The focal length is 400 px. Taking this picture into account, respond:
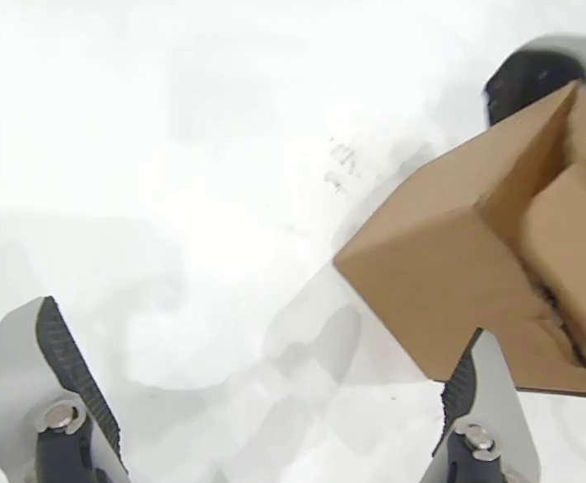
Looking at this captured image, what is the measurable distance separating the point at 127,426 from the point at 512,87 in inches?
8.40

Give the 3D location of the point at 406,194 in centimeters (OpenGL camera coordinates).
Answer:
(5.0, 2.0, -18.4)

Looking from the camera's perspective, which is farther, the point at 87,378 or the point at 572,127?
the point at 572,127

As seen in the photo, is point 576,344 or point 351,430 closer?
point 576,344

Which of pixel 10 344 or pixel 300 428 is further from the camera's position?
pixel 300 428

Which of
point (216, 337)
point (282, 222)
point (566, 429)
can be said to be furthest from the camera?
point (566, 429)

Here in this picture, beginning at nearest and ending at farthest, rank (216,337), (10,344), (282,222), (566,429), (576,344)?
1. (10,344)
2. (576,344)
3. (216,337)
4. (282,222)
5. (566,429)

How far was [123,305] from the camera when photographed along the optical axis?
0.141m

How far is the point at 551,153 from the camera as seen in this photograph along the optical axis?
133 millimetres

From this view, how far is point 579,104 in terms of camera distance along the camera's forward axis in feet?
0.468

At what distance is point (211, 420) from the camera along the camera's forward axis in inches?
5.63

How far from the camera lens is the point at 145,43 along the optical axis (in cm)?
17.3

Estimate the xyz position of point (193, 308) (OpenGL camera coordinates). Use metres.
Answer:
(-0.039, -0.026, -0.152)

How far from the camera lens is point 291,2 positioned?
0.696 feet

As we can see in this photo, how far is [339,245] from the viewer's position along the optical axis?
189 millimetres

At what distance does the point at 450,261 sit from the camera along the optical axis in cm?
13.6

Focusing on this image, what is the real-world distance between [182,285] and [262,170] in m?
0.063

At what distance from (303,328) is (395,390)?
5.7 centimetres

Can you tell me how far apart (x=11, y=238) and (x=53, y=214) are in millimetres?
16

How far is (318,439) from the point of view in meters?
0.160

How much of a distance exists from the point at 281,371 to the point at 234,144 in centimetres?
10.0

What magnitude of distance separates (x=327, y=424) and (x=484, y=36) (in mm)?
258

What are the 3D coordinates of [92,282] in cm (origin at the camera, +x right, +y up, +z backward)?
(-7.3, -1.4, -13.9)
